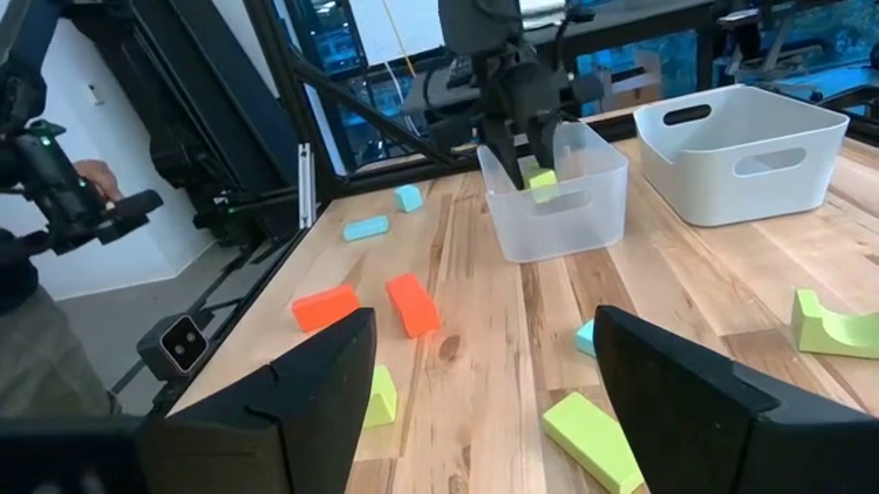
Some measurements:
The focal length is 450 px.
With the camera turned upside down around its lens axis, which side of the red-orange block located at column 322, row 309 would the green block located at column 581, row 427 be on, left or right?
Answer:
left
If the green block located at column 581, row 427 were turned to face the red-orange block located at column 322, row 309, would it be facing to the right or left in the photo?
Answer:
left
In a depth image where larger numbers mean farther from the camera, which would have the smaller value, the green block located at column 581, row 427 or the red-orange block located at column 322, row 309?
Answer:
the green block
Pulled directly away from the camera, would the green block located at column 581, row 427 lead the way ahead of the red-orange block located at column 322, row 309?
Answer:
no
